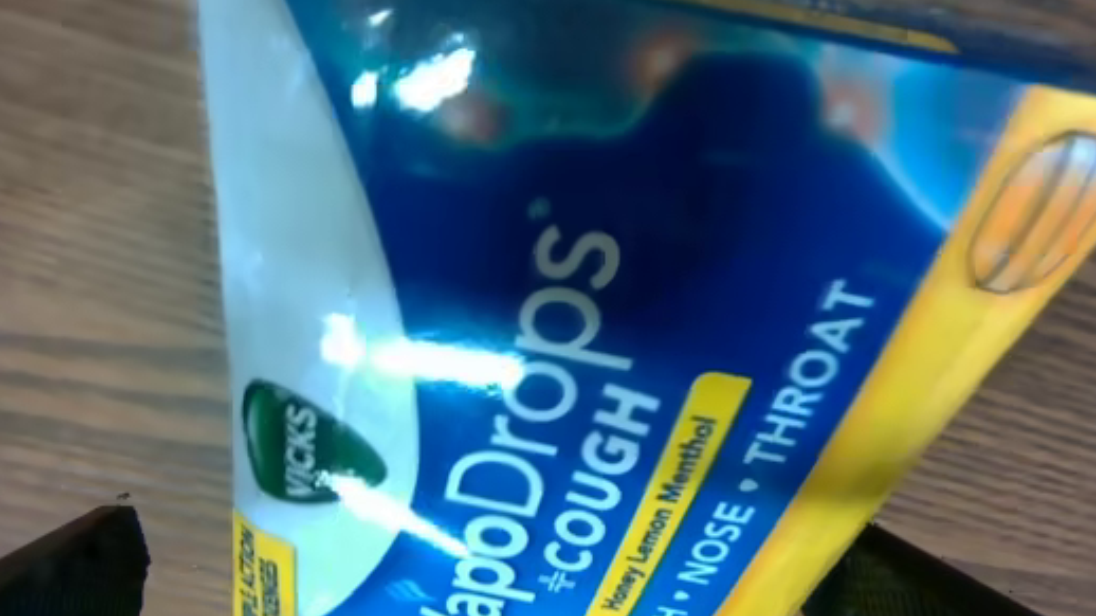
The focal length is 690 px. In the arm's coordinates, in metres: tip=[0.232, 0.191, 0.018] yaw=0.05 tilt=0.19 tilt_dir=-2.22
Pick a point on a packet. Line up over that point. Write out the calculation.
Packet: at (614, 318)
Where the gripper would land: (460, 545)
Error right in the picture ≈ 0.016 m
Error up in the picture ≈ 0.042 m
Picture right, in the arm's axes = (cos(yaw), sin(yaw)) = (cos(0.05), sin(0.05)) = (0.999, 0.050)
Picture up, in the arm's axes = (-sin(yaw), cos(yaw)) = (-0.050, 0.999)
Move = error right × picture right + error up × picture up = 0.016 × (0.999, 0.050) + 0.042 × (-0.050, 0.999) = (0.014, 0.043) m
Goal = tip + move = (0.232, 0.191) + (0.014, 0.043) = (0.246, 0.234) m
Length of the move = √(0.014² + 0.043²) = 0.045 m
Lined up already (within 0.02 m)? 0.045 ≥ 0.02, so no
